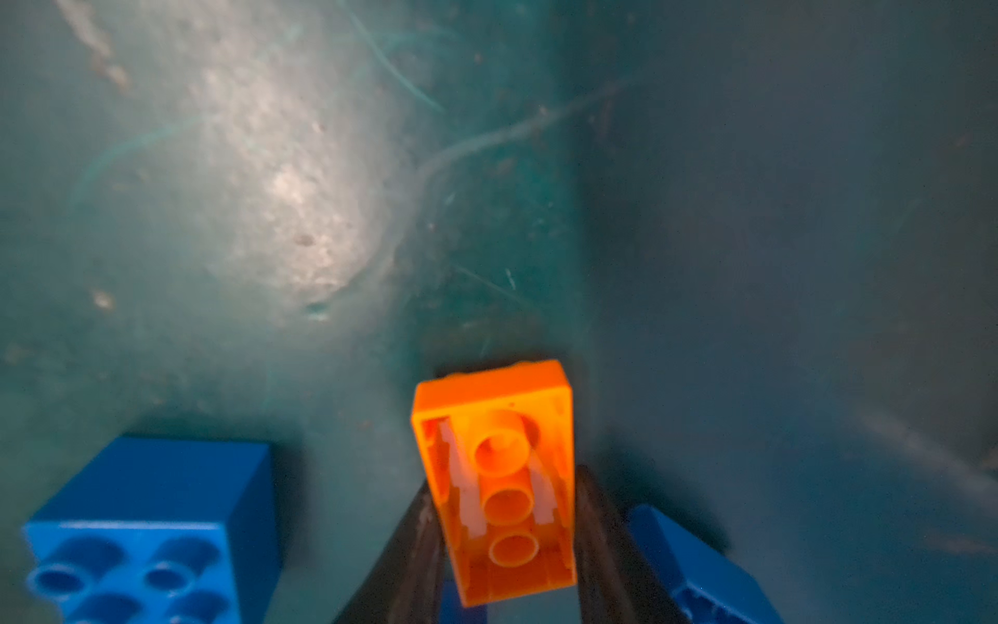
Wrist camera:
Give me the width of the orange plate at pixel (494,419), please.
approx. 3.2 centimetres
